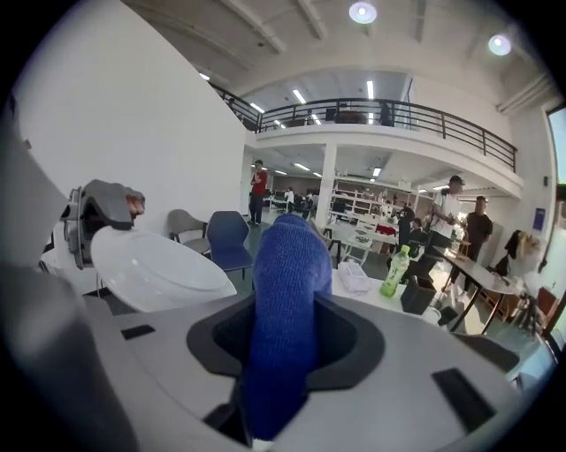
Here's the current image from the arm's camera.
Input: Report the depth value at pixel column 188, row 149. Answer in m.
Output: 1.2 meters.
Input: Report the depth value at pixel column 255, row 146. Answer in m.
Output: 3.8 meters.
Input: Report the depth value at pixel column 170, row 195. Answer in m.
Output: 1.2 meters.
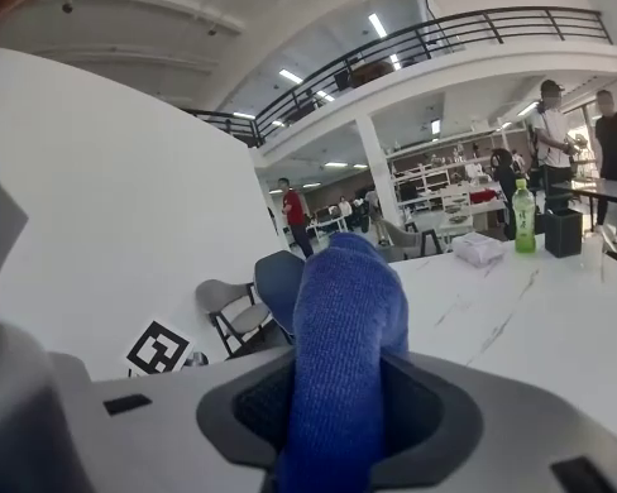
Input: Report the depth value at pixel column 200, row 157. Answer in m.
Output: 1.7 meters.
Input: Report the depth value at pixel column 512, row 188. Answer in m.
Output: 1.0 meters.
Input: Report the depth value at pixel column 276, row 281. Answer in m.
Output: 1.4 meters.
